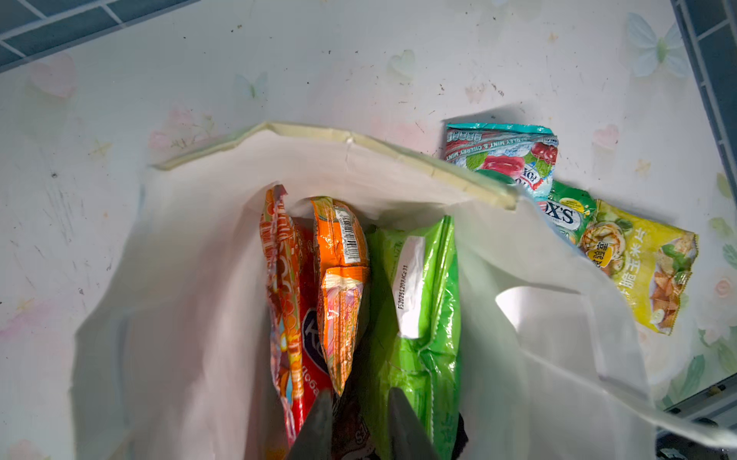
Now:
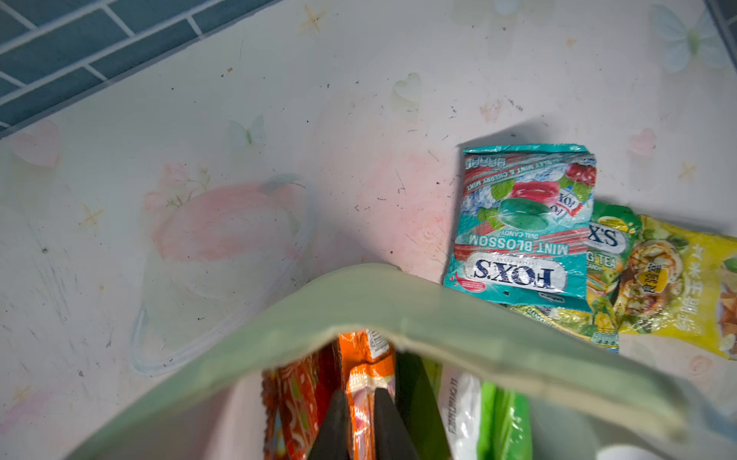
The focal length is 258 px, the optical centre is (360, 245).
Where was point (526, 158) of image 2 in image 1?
[499, 135]
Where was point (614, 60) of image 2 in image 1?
[590, 59]
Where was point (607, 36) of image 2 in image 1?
[586, 36]
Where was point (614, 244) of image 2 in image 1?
[570, 221]
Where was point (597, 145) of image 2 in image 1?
[565, 135]
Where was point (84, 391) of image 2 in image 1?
[83, 308]
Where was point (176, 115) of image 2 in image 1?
[186, 63]
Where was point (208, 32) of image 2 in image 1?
out of view
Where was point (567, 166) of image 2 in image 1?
[532, 144]
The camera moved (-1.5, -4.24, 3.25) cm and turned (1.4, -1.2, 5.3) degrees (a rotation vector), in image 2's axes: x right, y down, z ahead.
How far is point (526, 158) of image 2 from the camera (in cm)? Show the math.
Same point in image 1: (499, 135)
Lens distortion: small
Without the rotation = (499, 135) rotated by (-1.4, 1.2, -5.3) degrees = (494, 129)
Parallax in x = 494 - 526 = -32 px
Pixels from centre = 494 - 360 = 134 px
Depth = (focal length × move right - pixels from centre × move ahead) / parallax = (258 × (-1.5) - 134 × 3.25) / (-32) = (-387 - 435.5) / (-32) = -822.5 / (-32) = 25.7 cm
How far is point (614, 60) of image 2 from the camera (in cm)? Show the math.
Same point in image 1: (590, 59)
Lens distortion: small, but non-square pixels can throw off triangulation
Estimated depth ≈ 31.0 cm
